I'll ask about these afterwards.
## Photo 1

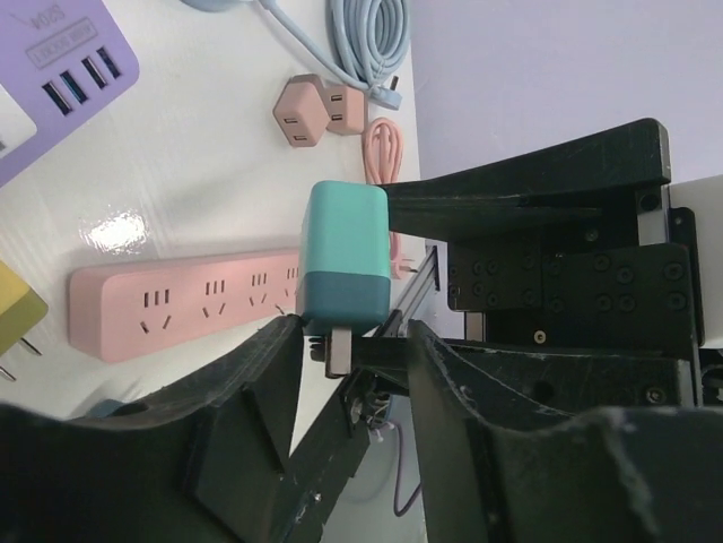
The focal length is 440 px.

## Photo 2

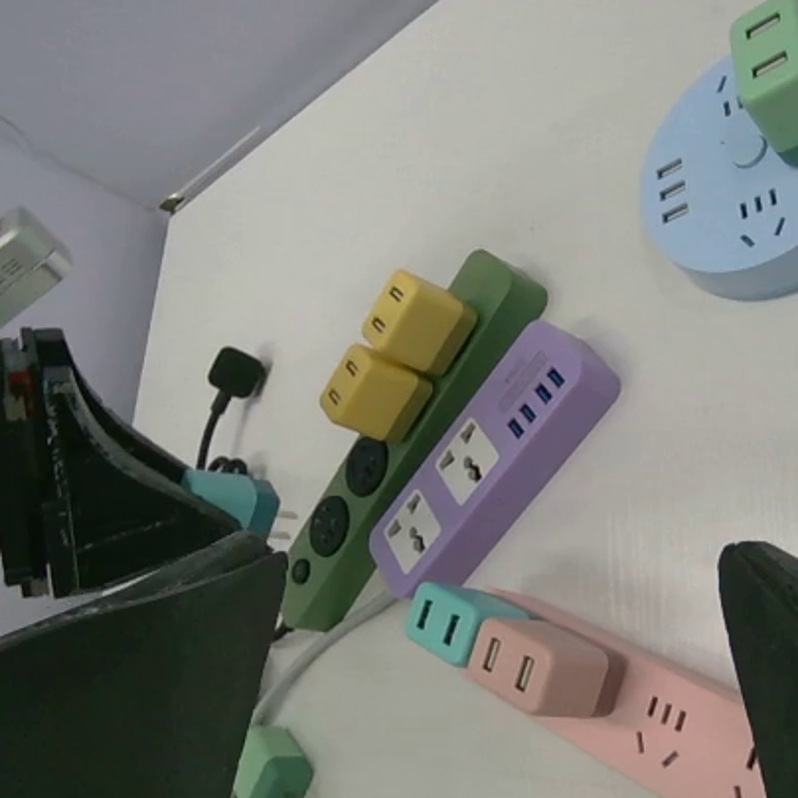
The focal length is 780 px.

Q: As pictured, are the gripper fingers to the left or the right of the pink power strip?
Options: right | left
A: left
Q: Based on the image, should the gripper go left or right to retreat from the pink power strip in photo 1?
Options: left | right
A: right
